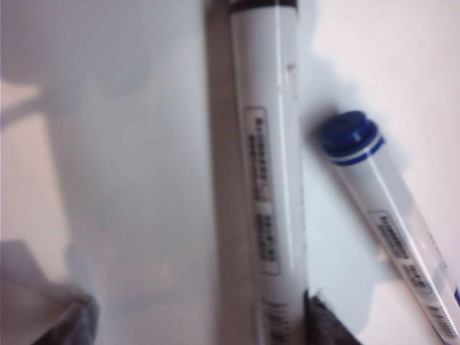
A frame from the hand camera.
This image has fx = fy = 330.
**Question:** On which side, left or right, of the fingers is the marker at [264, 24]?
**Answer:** Right for the marker at [264, 24].

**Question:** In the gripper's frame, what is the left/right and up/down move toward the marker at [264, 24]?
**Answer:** Go 1.5 centimeters to the right and 7.2 centimeters up.

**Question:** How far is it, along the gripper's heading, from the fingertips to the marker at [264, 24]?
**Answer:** Still 1.2 centimeters.

